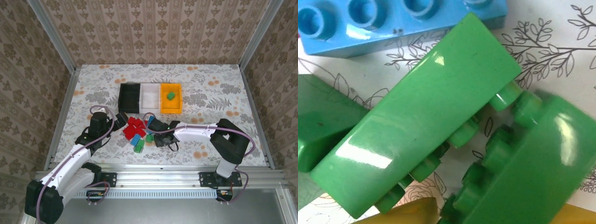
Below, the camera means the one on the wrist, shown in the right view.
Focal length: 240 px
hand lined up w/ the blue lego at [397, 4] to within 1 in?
No
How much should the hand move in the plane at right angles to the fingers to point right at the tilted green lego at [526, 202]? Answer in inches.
Right by 0.4 in / up by 0.9 in
